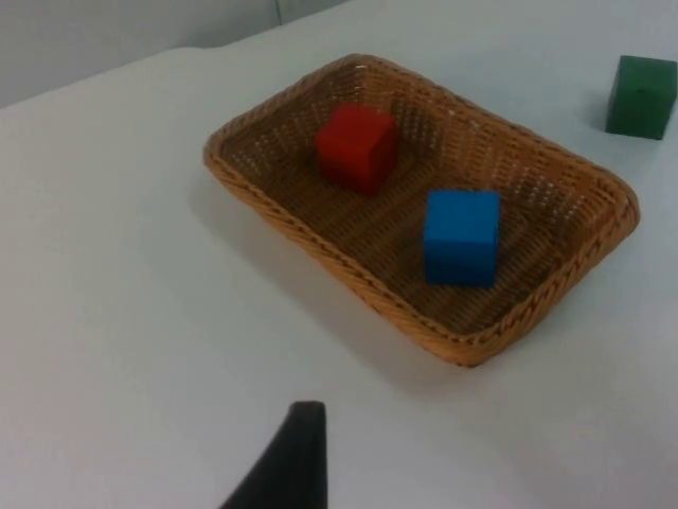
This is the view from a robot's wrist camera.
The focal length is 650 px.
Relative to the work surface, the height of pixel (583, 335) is 0.0 centimeters.
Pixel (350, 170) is 3.6 centimeters above the work surface.
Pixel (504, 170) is 3.4 centimeters above the work surface.
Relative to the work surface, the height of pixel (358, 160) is 5.1 centimeters.
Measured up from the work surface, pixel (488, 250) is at 5.4 centimeters.
